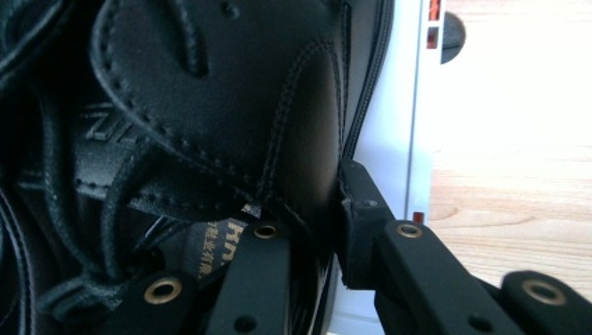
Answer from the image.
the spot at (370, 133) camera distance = 18 centimeters
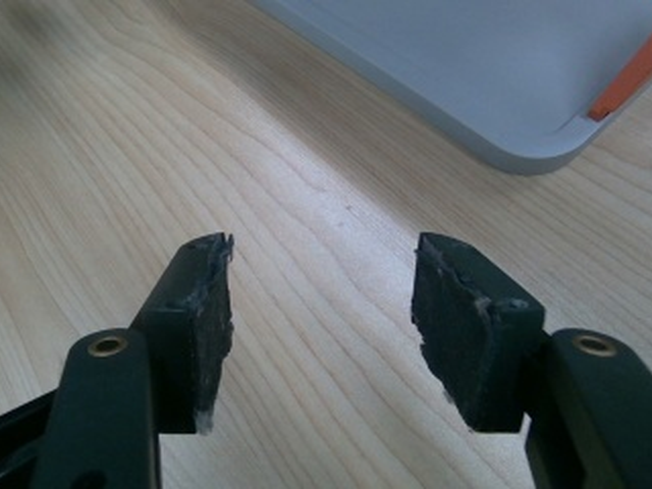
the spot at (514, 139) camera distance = 17 centimeters
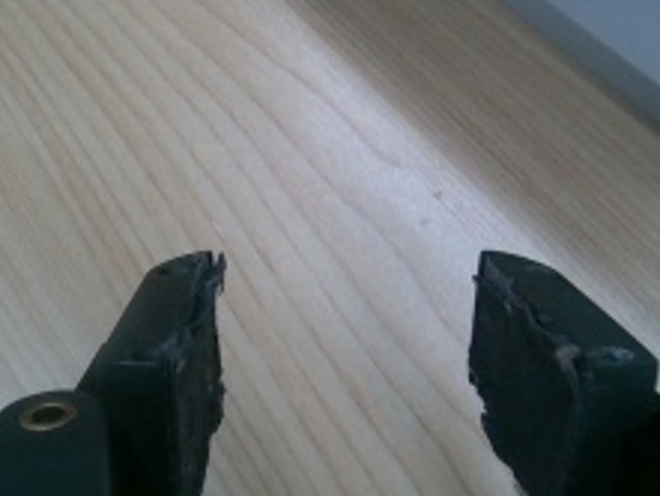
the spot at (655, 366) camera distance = 7 centimeters
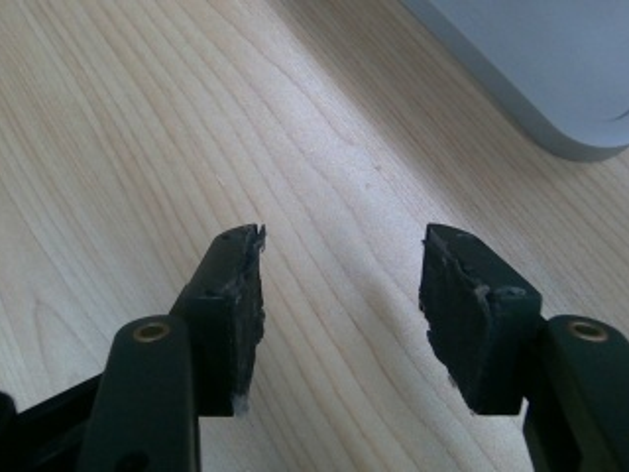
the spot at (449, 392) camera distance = 14 centimeters
